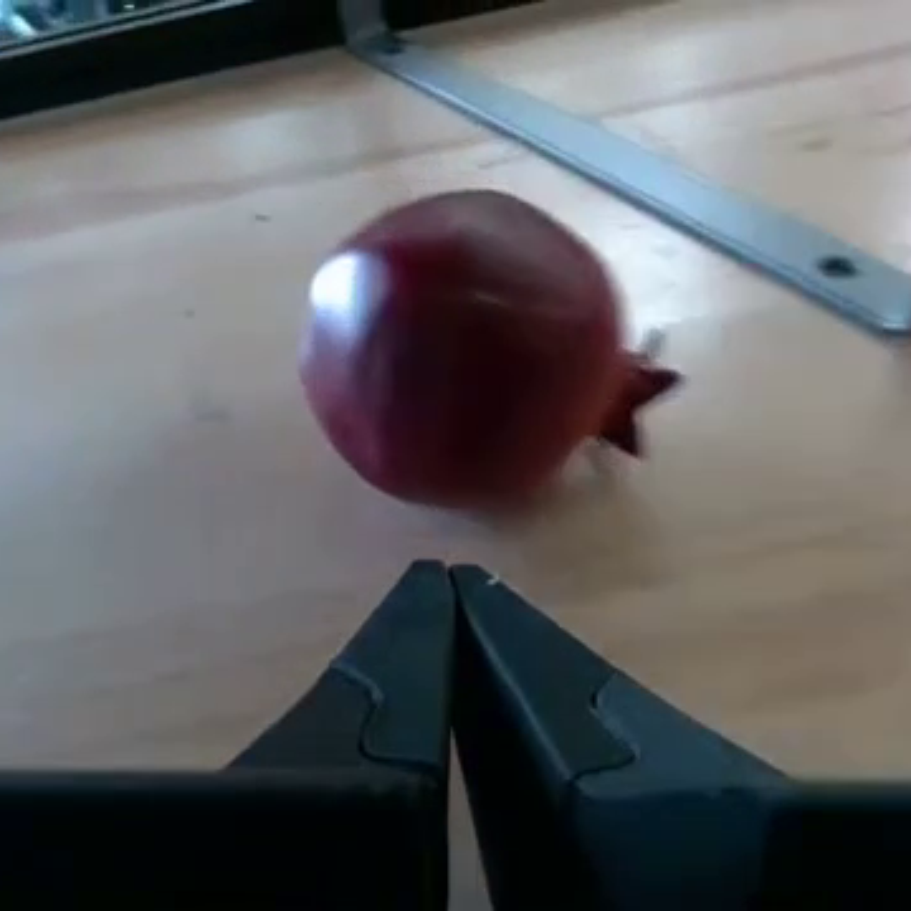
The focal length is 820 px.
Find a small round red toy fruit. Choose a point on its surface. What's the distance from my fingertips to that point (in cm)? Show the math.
Where the fingertips would meet: pixel (438, 605), depth ≈ 11.0 cm
Small round red toy fruit: pixel (471, 370), depth ≈ 10.6 cm
Ahead = object depth - fingertip depth = 10.6 - 11.0 = -0.4 cm
Right of the fingertips ≈ 0.4 cm
Down from the fingertips ≈ -3.1 cm
Straight-line distance = √(ahead² + right² + down²) = √((-0.4)² + 0.4² + (-3.1)²) = 3.2 cm
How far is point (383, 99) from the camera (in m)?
0.245
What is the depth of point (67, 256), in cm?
21.2
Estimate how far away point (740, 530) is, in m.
0.122
